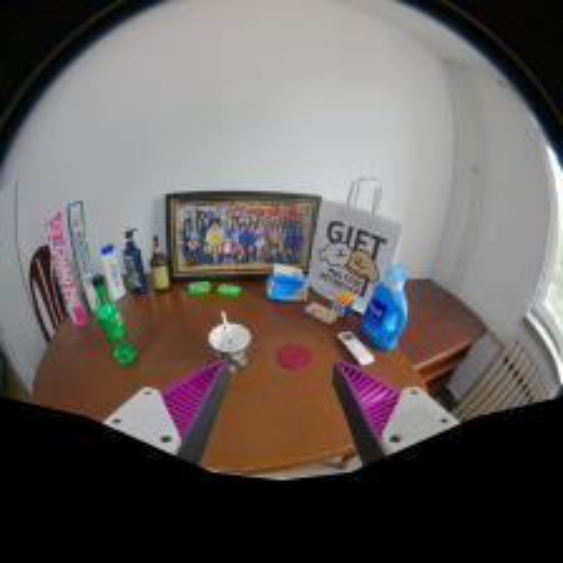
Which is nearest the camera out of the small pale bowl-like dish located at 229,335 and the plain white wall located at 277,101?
The small pale bowl-like dish is nearer.

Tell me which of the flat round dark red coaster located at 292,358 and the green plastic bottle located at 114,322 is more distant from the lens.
the flat round dark red coaster

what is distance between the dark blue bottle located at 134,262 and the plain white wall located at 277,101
Looks like 32.3 inches.

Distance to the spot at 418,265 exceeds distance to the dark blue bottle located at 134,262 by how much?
About 22.6 inches further away.

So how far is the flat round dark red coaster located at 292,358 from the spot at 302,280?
Approximately 12.0 inches.

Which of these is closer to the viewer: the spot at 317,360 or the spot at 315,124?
The spot at 317,360 is nearer.

